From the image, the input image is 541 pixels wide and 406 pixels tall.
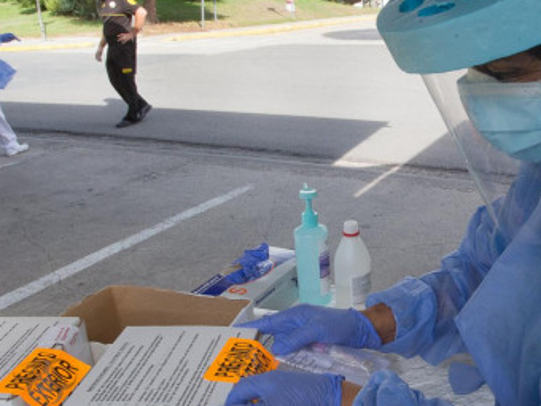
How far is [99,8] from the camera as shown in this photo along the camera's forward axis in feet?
26.9

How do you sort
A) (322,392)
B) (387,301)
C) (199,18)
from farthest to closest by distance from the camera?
(199,18), (387,301), (322,392)

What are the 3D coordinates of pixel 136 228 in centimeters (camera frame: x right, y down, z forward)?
(-94, 19, 480)

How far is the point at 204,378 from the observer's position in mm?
1074

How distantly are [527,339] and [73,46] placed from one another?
19120mm

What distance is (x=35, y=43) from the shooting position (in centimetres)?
1901

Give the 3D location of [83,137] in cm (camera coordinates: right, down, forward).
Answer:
(-206, -74, 768)

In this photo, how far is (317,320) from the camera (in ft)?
4.58

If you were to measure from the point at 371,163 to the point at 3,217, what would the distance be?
9.99 feet

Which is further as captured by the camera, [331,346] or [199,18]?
[199,18]

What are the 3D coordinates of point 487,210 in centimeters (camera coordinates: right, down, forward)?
(50, 2, 139)

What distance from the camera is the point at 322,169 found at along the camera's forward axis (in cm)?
575

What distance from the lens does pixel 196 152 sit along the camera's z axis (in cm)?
672

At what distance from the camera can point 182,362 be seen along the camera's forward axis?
114 cm

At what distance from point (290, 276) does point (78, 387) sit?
2.97 ft

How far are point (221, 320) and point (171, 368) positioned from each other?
0.33 metres

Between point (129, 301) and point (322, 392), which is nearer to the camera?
point (322, 392)

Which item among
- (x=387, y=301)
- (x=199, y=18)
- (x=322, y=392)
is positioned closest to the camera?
(x=322, y=392)

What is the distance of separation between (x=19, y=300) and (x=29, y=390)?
303 centimetres

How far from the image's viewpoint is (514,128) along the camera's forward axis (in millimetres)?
1011

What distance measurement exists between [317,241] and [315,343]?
0.41 metres

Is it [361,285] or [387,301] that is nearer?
[387,301]

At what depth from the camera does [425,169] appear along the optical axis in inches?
217
